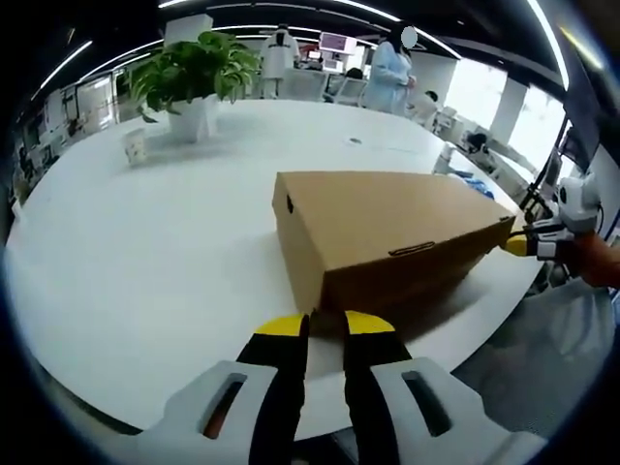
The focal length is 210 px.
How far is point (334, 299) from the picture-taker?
126mm

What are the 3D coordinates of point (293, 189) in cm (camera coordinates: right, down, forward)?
(-2.3, -3.2, 18.0)

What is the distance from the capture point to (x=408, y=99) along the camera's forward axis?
1526mm

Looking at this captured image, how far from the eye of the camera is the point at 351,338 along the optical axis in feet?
0.262

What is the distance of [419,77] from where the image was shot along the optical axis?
4.372 m

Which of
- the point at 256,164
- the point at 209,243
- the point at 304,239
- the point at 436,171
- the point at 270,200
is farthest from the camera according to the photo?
the point at 436,171

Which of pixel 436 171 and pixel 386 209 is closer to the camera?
pixel 386 209

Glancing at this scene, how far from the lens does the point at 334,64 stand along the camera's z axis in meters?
2.735

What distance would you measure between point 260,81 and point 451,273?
114.73 inches

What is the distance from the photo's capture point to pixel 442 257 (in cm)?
15.1

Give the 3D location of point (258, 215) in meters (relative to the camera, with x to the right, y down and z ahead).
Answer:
(-0.090, -0.014, 0.297)

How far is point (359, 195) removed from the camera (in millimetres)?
176

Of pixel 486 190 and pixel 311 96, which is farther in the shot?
pixel 311 96

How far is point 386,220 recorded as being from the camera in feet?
0.488

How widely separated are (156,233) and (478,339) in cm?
48.9

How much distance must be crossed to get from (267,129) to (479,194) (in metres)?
0.568

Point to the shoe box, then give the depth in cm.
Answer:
(387, 237), 13.3 cm

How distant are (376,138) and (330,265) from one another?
0.669 meters

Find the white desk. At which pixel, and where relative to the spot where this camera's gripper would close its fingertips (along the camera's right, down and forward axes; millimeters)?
(145, 242), offset (-249, -25, 96)
